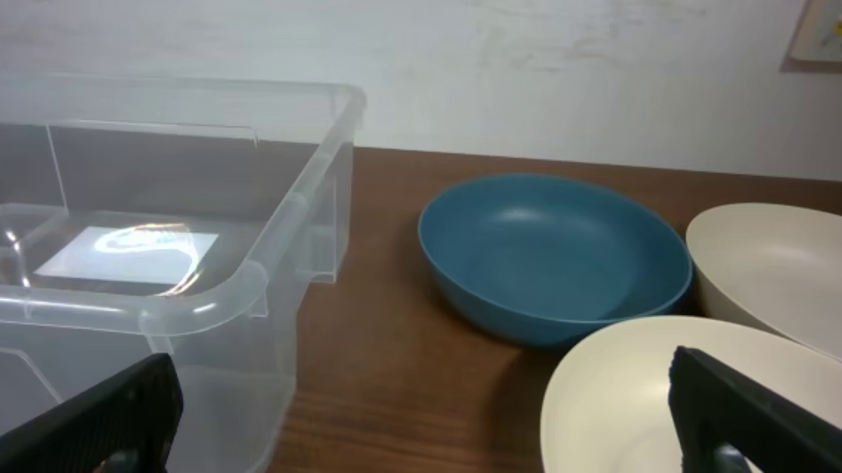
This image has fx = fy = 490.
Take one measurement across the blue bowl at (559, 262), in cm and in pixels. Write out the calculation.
Actual size ≈ 18.8 cm
Edges: (428, 260), (689, 260)
Apparent size = 689 − 428 = 261 px
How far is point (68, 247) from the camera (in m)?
0.418
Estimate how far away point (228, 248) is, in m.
0.421
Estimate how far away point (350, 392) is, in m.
0.298
